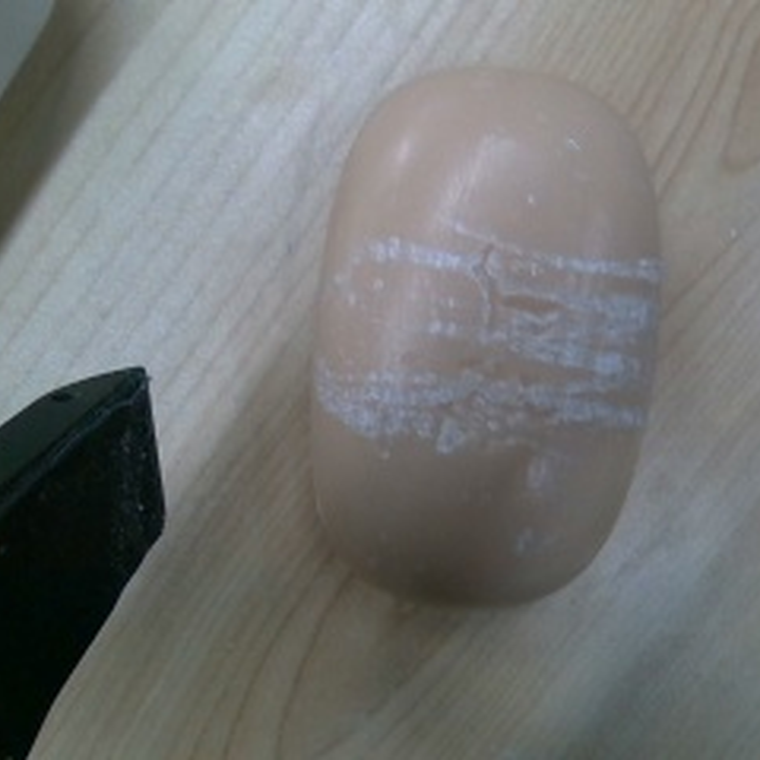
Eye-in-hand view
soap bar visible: Yes.
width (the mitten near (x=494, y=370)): Not in the image.
